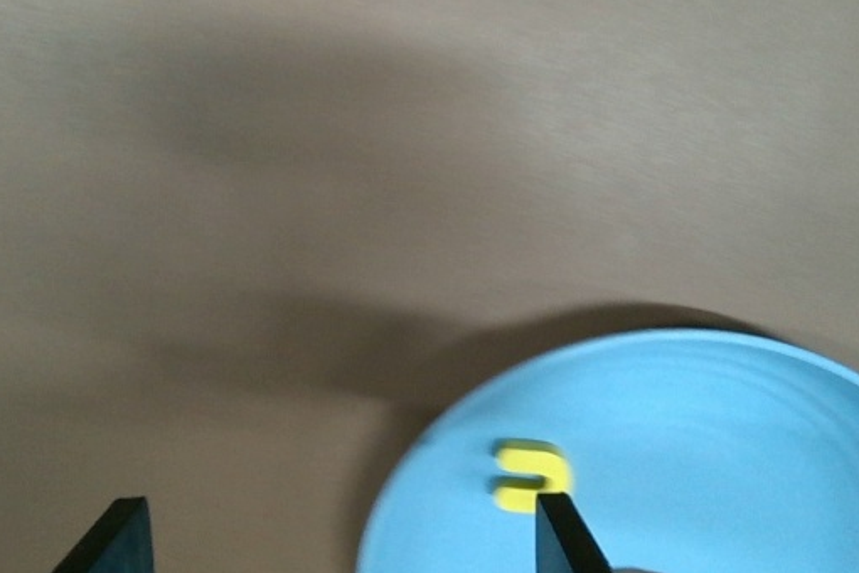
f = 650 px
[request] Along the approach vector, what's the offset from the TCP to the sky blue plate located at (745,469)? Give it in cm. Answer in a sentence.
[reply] Along the gripper's pointing direction, the sky blue plate located at (745,469) lies ahead of the fingertips by 5.1 cm.
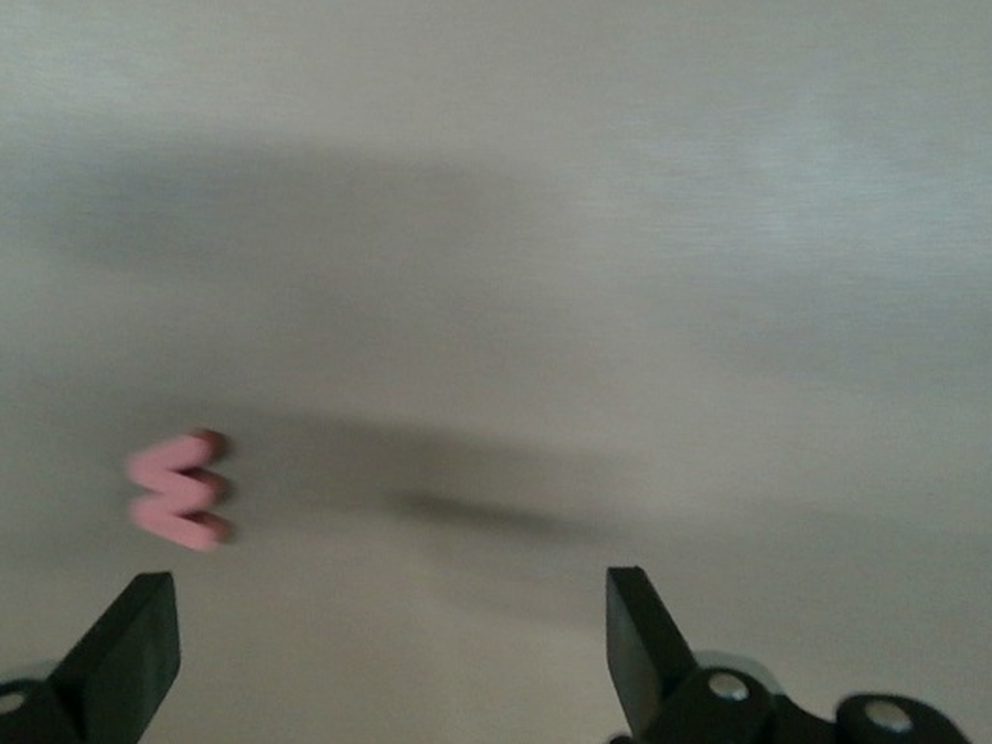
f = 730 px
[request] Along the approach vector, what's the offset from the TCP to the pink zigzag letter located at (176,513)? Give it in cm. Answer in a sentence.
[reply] Along the gripper's pointing direction, the pink zigzag letter located at (176,513) lies ahead of the fingertips by 5.5 cm.
